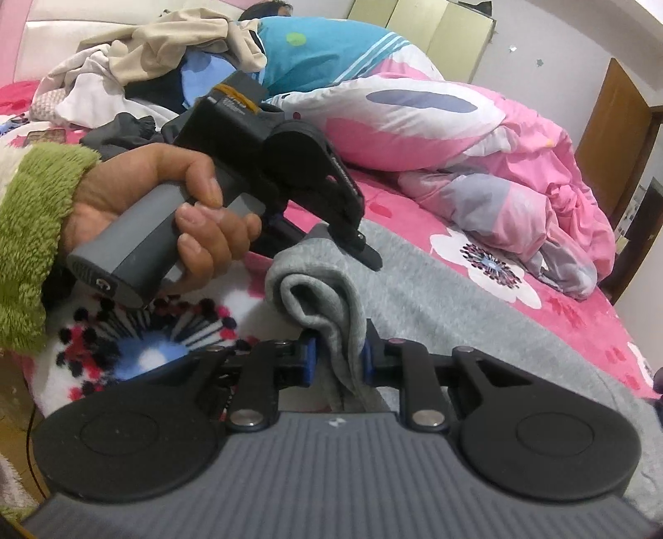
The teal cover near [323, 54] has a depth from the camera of 66.8cm.
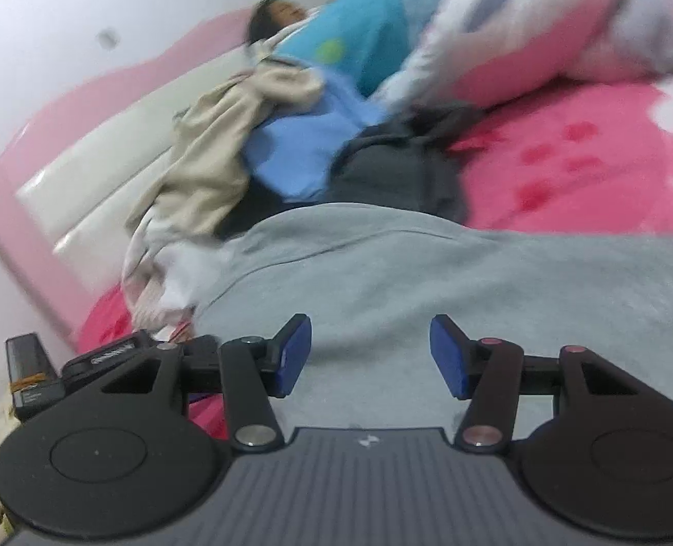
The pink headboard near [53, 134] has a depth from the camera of 87.3cm.
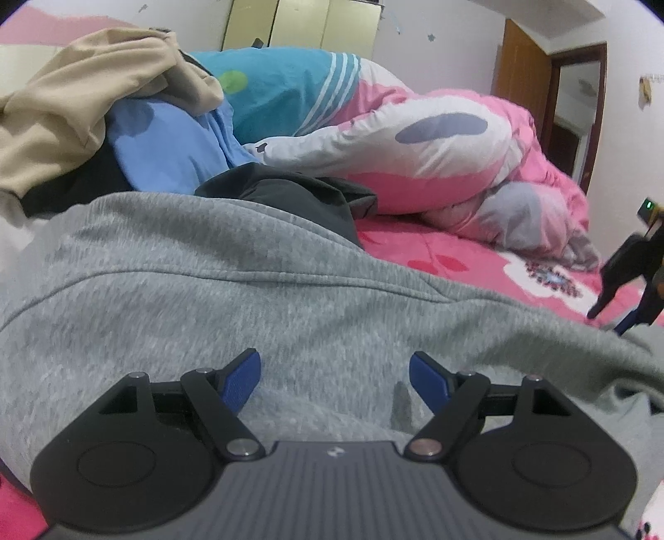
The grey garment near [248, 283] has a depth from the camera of 16.9cm.
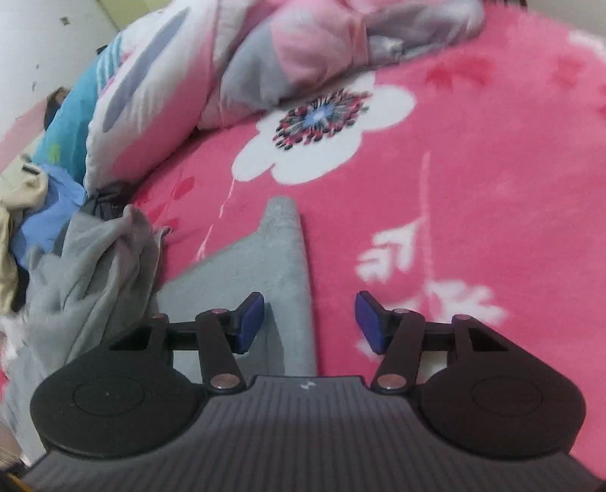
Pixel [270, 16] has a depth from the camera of 33.8cm.
